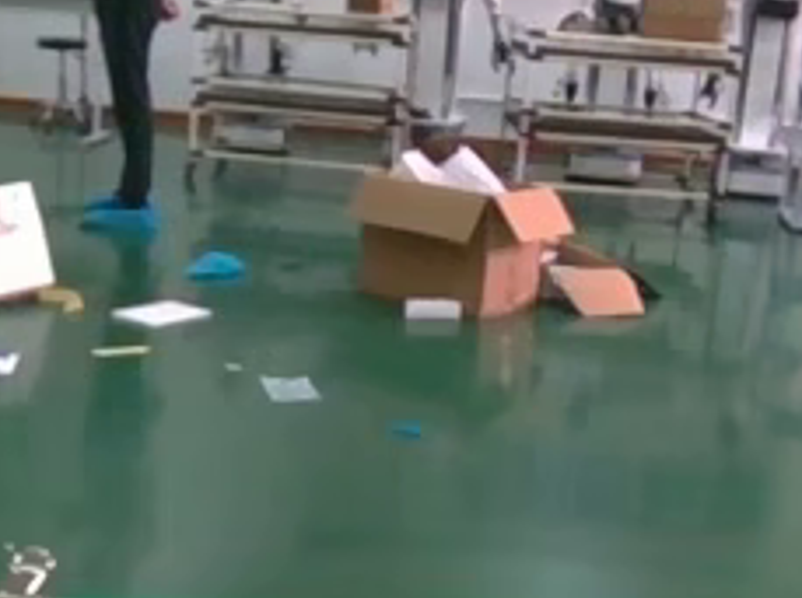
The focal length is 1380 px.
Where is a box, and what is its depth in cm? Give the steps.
Pixel: (432, 239)
Edges: (362, 238), (540, 254)
Size in the image = sqrt((540 - 362)^2 + (254 - 238)^2) = 179 px
Real size ≈ 58.6 cm
Depth = focal length * real size / size in the image = 1380 * 58.6 / 179 = 451.8 cm
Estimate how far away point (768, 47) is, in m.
5.778
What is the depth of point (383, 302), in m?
4.584
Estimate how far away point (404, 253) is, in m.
4.462
